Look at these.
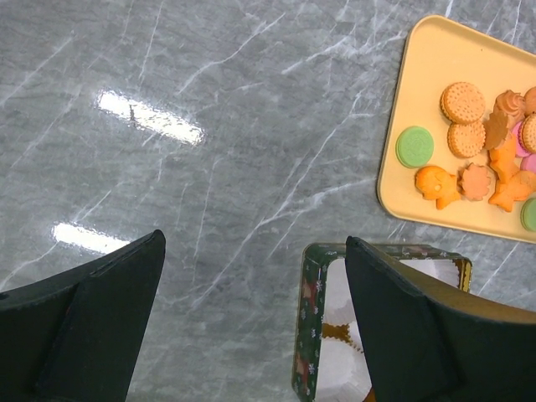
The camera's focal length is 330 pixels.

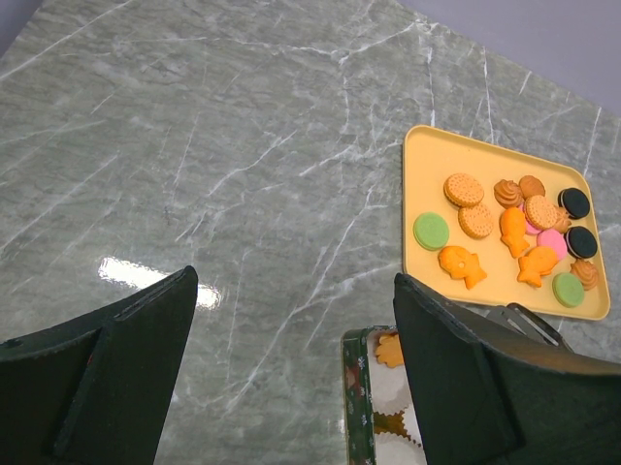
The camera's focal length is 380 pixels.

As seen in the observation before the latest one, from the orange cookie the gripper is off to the left.
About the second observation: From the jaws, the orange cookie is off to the right as seen in the photo.
